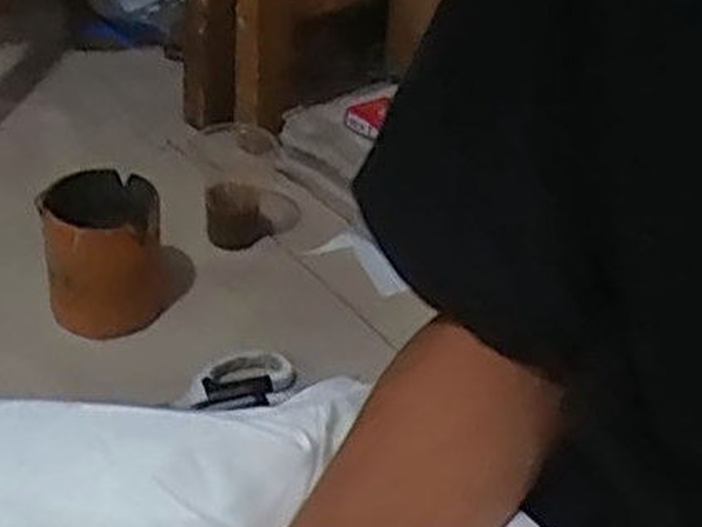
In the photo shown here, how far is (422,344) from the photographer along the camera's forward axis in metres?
0.412

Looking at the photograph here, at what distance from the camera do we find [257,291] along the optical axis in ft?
2.551

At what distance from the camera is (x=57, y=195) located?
2.204 feet

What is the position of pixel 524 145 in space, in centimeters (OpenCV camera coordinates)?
(6.6, -4.5, 36.5)

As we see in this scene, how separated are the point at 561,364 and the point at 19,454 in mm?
222

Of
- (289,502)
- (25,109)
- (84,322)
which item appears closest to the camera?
(289,502)

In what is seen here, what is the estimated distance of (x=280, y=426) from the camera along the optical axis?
0.421 meters

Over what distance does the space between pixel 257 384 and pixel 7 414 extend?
0.879 feet

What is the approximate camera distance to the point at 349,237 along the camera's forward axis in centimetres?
80.1

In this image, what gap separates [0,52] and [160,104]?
0.203 meters

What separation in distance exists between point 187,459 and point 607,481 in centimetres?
16.8

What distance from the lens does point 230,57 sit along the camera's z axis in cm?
90.1

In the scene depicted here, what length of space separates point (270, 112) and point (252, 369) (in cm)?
35.9

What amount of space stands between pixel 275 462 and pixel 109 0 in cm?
91.1

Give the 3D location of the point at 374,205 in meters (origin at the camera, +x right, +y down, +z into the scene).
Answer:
(0.010, -0.025, 0.409)

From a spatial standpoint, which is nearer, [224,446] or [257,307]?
[224,446]

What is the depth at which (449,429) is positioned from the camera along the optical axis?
374 mm

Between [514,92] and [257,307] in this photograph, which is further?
[257,307]

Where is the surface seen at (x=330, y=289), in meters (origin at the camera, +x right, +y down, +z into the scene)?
(-0.017, 0.022, 0.798)

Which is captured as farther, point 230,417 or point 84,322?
point 84,322

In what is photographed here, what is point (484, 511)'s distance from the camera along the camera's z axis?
1.264 ft

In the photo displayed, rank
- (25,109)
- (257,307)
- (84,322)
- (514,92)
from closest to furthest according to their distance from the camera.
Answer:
(514,92) → (84,322) → (257,307) → (25,109)

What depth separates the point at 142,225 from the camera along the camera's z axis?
0.645 meters
